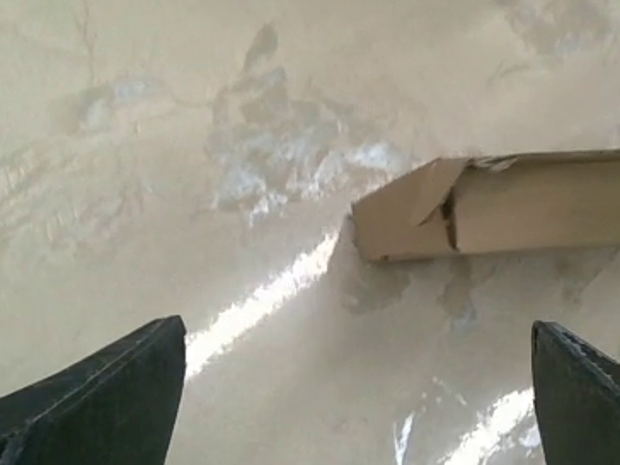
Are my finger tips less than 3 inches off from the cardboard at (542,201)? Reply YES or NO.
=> NO
